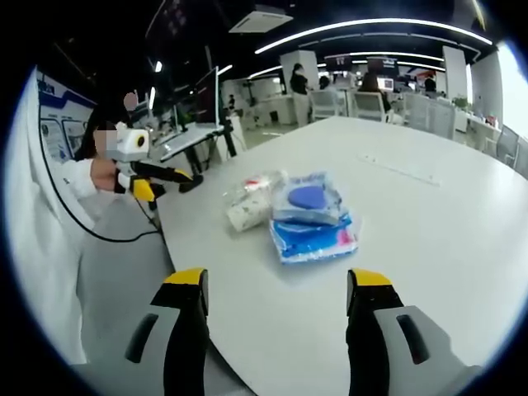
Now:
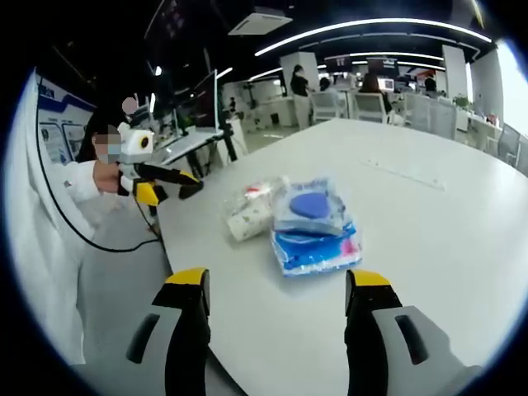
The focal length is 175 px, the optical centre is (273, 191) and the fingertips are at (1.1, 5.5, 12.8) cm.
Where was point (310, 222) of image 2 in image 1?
[308, 211]
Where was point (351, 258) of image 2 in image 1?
[347, 247]
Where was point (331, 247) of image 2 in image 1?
[328, 237]
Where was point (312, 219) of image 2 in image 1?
[309, 210]
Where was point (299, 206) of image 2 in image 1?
[297, 198]
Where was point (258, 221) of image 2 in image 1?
[257, 212]
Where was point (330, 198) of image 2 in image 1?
[327, 191]
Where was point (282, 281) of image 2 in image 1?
[280, 269]
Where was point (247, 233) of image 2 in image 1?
[247, 223]
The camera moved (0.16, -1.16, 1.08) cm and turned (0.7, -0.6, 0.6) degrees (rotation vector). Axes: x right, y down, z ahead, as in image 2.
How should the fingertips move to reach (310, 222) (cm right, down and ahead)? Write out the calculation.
In image 1: (308, 211)
Lens distortion: small
Corrected for the turn = (308, 211) rotated by (-0.7, 0.6, -0.6) degrees = (310, 213)
Shift in y = 213 - 222 = -9 px, too small to triangulate
Estimated depth: about 25.2 cm
Right of the camera = (x - centre x) * depth / focal length = (310 - 273) * 25.2 / 175 = 5.3 cm
Down from the camera = (y - centre y) * depth / focal length = (222 - 191) * 25.2 / 175 = 4.5 cm
From the fingertips = (right, down, depth) - fingertips = (5.3, 4.5, 25.2) - (1.1, 5.5, 12.8) = (4.2, -1.0, 12.4) cm
Between the fingers? no
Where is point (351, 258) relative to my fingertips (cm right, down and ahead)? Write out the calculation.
In image 1: (347, 247)
Lens distortion: too large to triangulate
Estimated depth: about 23.7 cm
Right of the camera: about 12.1 cm
Down from the camera: about 10.3 cm
From the fingertips = (right, down, depth) - fingertips = (12.1, 10.3, 23.7) - (1.1, 5.5, 12.8) = (11.0, 4.8, 10.9) cm
Between the fingers? no
